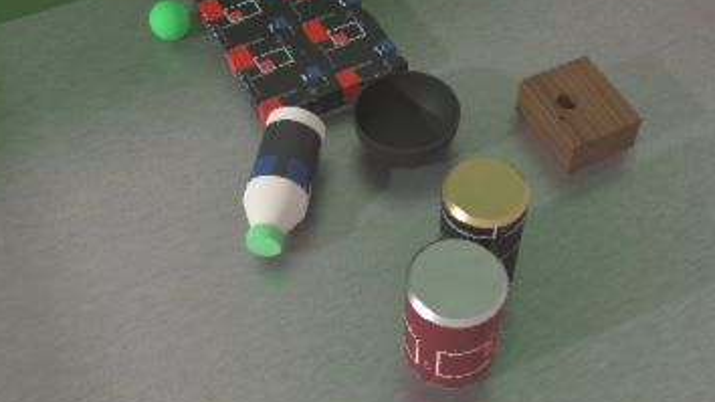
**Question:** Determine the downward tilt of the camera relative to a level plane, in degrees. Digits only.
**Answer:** 54

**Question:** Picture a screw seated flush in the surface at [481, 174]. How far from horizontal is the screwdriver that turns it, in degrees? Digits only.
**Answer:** 90

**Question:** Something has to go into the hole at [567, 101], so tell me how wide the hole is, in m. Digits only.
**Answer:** 0.020

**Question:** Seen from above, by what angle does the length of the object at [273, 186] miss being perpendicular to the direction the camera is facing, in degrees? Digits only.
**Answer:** 80

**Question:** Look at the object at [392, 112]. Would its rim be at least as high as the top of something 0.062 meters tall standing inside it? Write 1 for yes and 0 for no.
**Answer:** 0

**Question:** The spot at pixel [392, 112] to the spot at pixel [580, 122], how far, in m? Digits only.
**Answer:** 0.182

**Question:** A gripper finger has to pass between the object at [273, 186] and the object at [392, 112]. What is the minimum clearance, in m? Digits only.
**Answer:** 0.026

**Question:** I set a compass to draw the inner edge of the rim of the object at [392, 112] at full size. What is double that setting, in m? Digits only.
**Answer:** 0.096

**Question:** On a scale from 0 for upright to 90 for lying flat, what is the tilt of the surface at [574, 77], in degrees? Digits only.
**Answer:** 90

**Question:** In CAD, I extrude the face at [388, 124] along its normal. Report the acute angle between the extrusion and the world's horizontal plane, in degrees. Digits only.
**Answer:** 90

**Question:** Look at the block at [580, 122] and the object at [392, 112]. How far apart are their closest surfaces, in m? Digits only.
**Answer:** 0.064

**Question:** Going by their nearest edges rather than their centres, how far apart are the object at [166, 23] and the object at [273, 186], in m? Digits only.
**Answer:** 0.167

